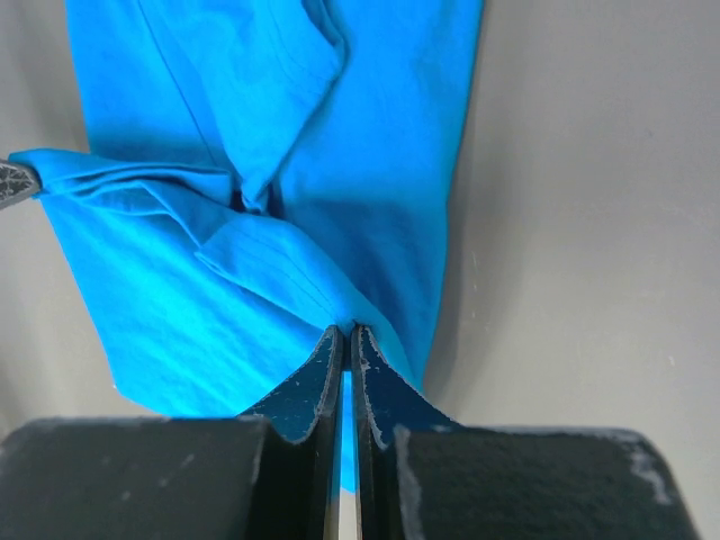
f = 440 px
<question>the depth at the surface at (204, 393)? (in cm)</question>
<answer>The estimated depth of the surface at (204, 393) from the camera is 28.0 cm.</answer>
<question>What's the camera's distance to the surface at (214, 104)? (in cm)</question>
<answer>The range from the camera to the surface at (214, 104) is 20.1 cm.</answer>
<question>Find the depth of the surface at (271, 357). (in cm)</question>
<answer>The z-distance from the camera to the surface at (271, 357) is 23.7 cm.</answer>
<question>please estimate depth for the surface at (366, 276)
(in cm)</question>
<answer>The depth of the surface at (366, 276) is 20.4 cm.</answer>
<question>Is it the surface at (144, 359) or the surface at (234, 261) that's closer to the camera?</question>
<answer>Between the surface at (144, 359) and the surface at (234, 261), the one more in the foreground is the surface at (234, 261).</answer>
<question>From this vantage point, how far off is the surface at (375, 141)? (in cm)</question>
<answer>Relative to the camera, the surface at (375, 141) sits at a depth of 18.0 cm.</answer>
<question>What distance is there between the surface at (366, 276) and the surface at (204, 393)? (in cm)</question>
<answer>In the real scene, the surface at (366, 276) and the surface at (204, 393) are separated by 14.8 cm, point to point.</answer>
